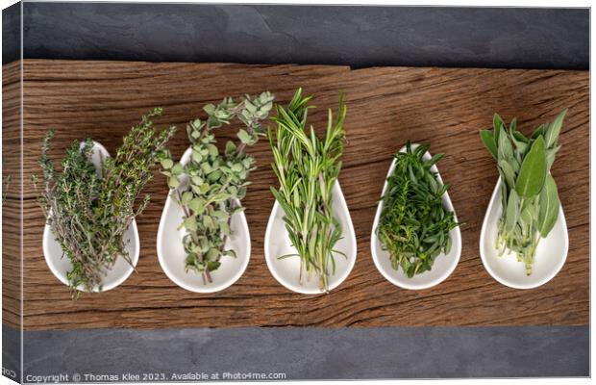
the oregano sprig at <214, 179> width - 6 cm.
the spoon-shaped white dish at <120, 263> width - 7 cm.
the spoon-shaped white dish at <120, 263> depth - 58 cm.
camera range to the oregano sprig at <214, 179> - 56 cm.
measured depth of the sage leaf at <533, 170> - 56 cm.
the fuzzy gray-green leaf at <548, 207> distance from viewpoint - 57 cm.
